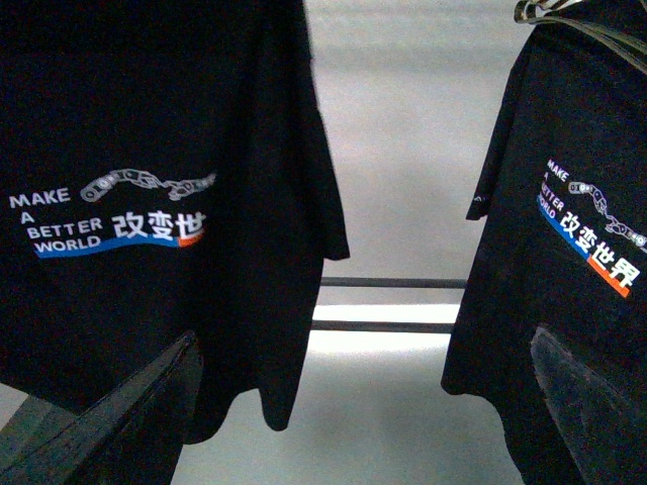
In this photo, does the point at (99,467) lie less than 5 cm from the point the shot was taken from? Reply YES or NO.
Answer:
NO
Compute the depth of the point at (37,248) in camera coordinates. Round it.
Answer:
40 cm
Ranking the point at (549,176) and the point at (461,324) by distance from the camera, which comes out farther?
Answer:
the point at (461,324)
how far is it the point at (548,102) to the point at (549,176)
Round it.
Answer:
11 cm
